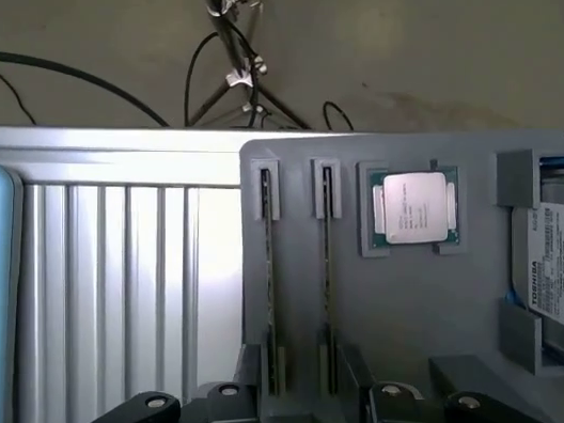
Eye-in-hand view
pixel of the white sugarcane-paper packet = not in view
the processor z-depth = 25.5 cm
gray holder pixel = 396,312
